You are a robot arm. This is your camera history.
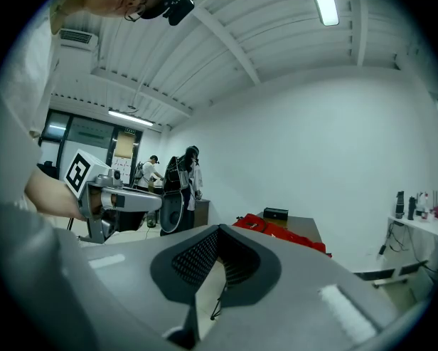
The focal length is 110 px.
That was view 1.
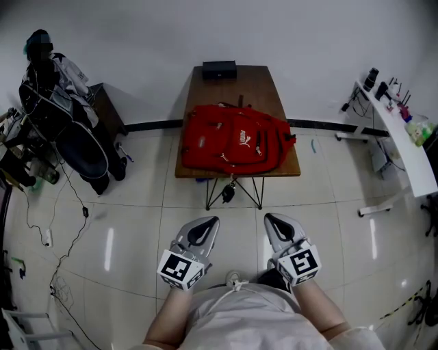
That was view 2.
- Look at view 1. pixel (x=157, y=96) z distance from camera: 206 cm
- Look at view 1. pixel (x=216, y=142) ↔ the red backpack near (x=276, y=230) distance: 176 cm
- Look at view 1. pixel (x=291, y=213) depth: 101 cm
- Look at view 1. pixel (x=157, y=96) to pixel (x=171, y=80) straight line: 58 cm
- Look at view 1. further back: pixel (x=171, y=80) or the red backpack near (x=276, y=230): pixel (x=171, y=80)
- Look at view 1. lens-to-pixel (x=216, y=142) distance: 194 cm
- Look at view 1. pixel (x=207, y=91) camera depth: 203 cm
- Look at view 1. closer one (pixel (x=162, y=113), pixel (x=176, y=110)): pixel (x=176, y=110)
